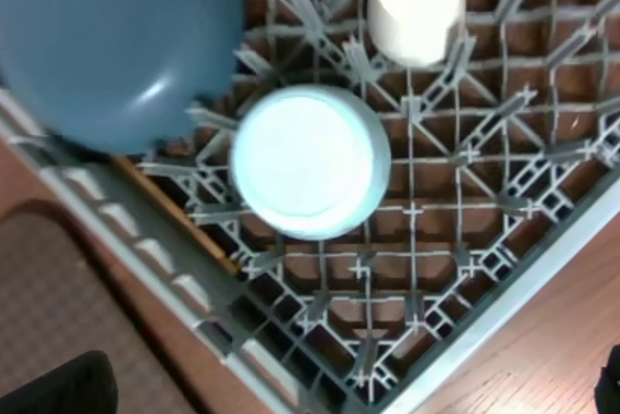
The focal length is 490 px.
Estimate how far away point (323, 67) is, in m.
0.408
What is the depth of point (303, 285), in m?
0.429
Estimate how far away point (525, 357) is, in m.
0.417
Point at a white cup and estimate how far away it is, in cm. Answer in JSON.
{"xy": [311, 147], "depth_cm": 33.2}
